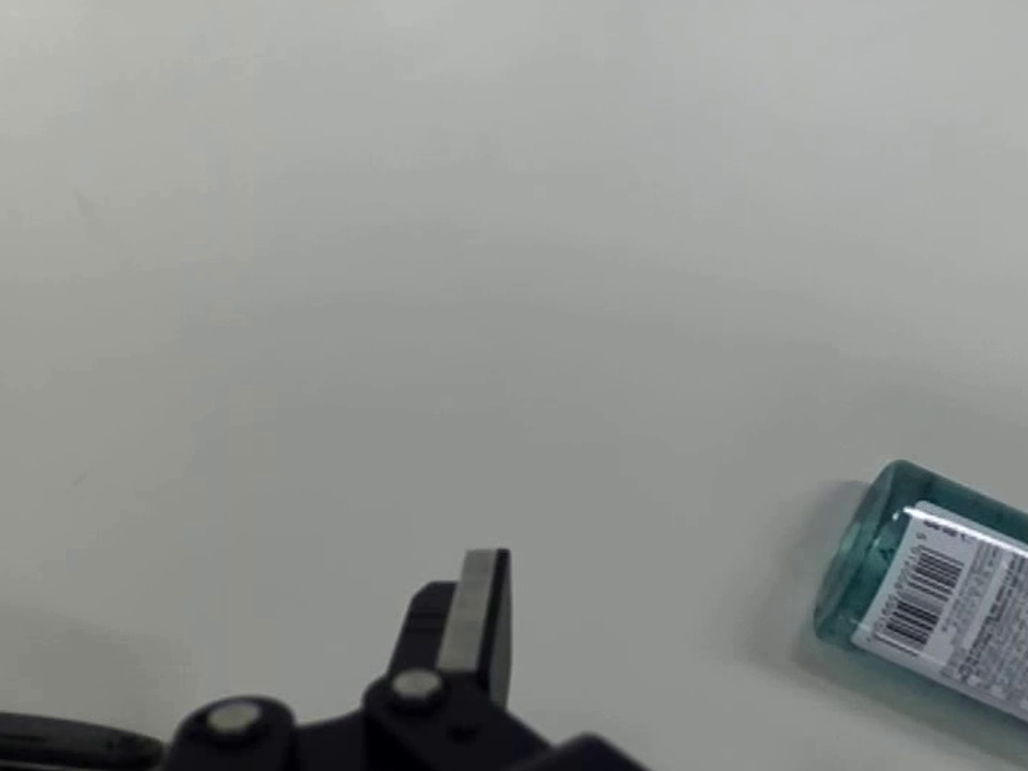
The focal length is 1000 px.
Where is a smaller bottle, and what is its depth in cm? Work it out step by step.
Position in the image: (949, 568)
Edge pixels: (955, 688), (1026, 514)
Size in the image = √((1026 − 955)² + (688 − 514)²) = 188 px
Actual size ≈ 4.6 cm
Depth = focal length × actual size / size in the image = 1000 × 4.6 / 188 = 24.5 cm
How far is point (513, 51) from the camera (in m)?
0.272
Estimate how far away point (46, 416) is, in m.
0.285
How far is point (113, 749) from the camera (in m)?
0.272
